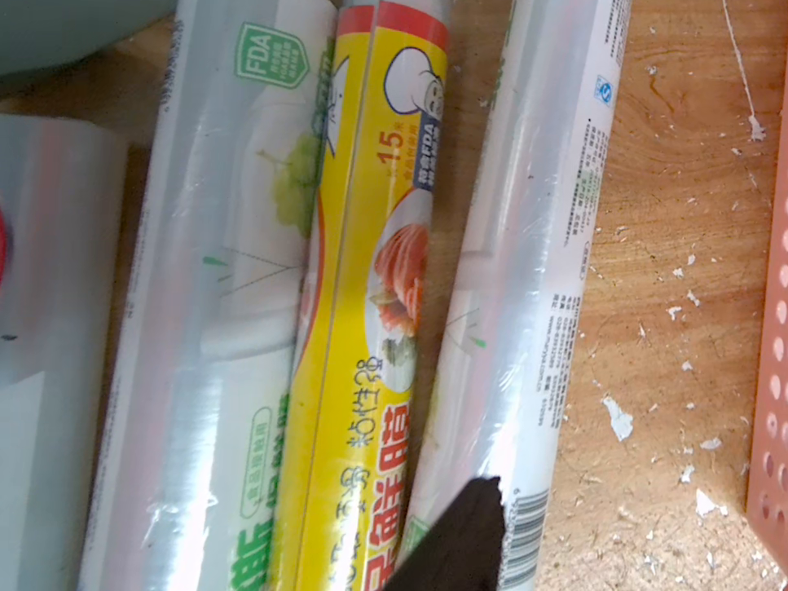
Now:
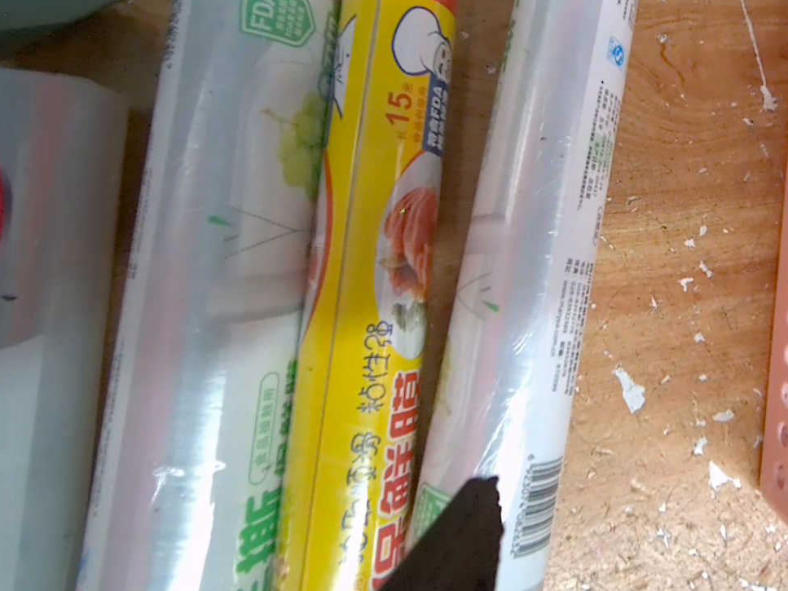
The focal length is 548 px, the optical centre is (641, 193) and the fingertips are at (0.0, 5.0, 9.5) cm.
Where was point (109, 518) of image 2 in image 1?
[104, 554]
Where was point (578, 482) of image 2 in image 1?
[566, 510]
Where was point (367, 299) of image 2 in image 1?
[358, 335]
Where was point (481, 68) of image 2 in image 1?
[473, 101]
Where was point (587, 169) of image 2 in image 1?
[574, 206]
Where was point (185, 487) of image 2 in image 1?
[177, 523]
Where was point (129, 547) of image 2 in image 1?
[122, 582]
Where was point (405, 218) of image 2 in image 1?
[395, 254]
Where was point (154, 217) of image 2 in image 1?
[151, 257]
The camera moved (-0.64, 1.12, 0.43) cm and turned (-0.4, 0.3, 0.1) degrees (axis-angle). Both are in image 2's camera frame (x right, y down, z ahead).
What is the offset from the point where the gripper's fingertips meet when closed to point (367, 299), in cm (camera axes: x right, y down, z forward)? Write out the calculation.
Match in image 1: (358, 335)
Lens distortion: small, but non-square pixels can throw off triangulation
Depth by eye ≈ 18.3 cm
Right of the camera ≈ -9.2 cm
Down from the camera ≈ 3.3 cm
Offset = (right, down, depth) - fingertips = (-9.2, 3.3, 18.3) - (0.0, 5.0, 9.5) = (-9.2, -1.7, 8.8) cm
Between the fingers? no
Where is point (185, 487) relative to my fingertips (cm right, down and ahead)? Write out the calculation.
Match in image 1: (177, 523)
Lens distortion: small, but non-square pixels can throw off triangulation
Depth by eye ≈ 15.9 cm
Right of the camera ≈ -13.3 cm
Down from the camera ≈ 8.0 cm
Offset = (right, down, depth) - fingertips = (-13.3, 8.0, 15.9) - (0.0, 5.0, 9.5) = (-13.3, 3.0, 6.4) cm
Between the fingers? no
